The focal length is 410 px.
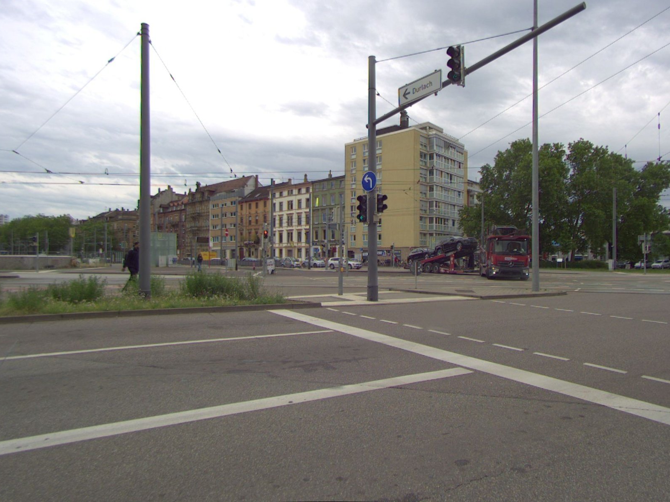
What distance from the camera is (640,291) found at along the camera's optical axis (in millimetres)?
16087

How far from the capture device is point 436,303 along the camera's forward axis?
1158 cm

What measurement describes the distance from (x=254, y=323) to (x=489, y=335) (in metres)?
4.40

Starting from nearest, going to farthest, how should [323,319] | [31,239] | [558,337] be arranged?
[558,337]
[323,319]
[31,239]

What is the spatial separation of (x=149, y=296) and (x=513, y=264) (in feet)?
76.9

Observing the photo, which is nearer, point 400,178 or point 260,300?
point 260,300

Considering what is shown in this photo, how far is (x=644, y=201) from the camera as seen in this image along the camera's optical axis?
6347cm

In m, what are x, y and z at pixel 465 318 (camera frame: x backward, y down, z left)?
(-9.11, 1.44, -2.88)

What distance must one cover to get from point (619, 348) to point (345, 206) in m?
74.0

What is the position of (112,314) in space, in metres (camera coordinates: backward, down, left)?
(-8.61, 1.28, 4.65)

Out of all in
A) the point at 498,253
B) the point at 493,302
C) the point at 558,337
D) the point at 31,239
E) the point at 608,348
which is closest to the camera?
the point at 608,348

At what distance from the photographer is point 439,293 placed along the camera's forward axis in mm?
14331

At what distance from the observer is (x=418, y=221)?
71.6 meters

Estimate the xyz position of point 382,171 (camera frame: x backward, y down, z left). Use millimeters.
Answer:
(-74008, -13610, -8538)

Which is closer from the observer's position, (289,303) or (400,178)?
(289,303)

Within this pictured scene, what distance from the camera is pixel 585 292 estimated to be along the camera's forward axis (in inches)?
616

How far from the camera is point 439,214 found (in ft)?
244

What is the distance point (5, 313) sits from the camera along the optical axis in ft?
26.2

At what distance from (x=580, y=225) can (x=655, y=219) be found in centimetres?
1097

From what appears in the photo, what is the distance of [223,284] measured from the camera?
12167 millimetres

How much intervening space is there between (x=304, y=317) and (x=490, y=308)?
5146 mm

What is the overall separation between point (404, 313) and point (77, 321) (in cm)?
685
